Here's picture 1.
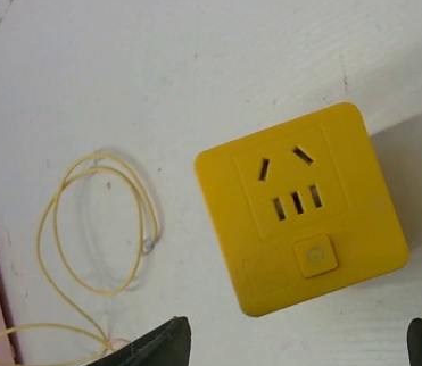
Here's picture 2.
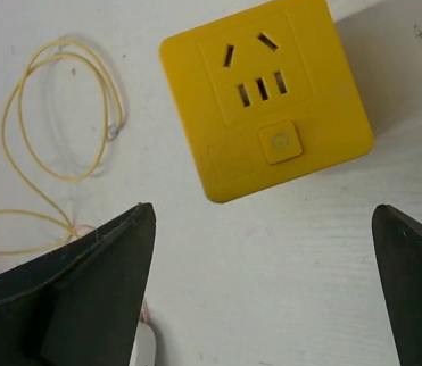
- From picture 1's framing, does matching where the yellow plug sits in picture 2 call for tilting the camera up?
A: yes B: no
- B
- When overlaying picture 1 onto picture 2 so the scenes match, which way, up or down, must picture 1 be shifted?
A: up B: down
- A
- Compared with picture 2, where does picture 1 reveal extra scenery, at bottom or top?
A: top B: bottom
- A
